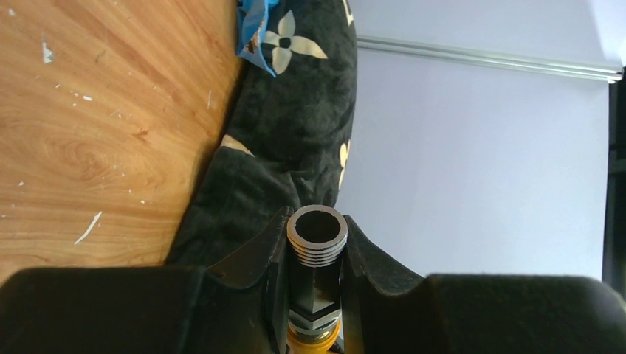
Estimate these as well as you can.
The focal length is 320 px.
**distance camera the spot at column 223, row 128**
~52.9 cm

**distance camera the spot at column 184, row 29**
~36.4 cm

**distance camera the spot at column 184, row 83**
~38.2 cm

